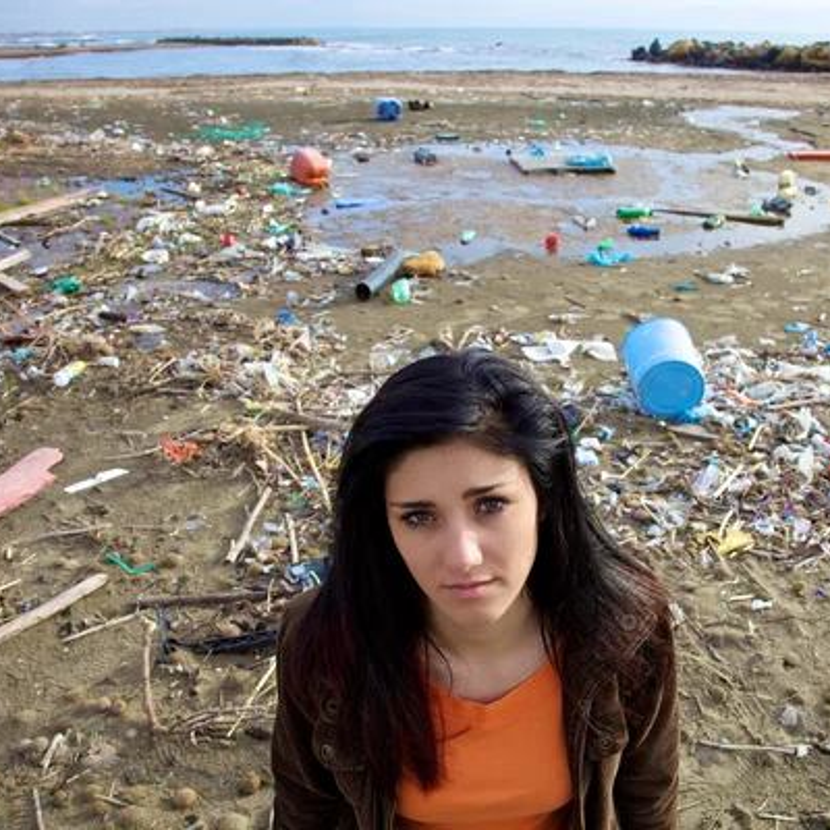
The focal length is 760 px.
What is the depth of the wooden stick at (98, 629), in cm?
380.3
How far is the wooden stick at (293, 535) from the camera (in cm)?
436.7
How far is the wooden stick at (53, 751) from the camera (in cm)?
314.5
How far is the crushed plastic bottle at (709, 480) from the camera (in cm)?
494.9
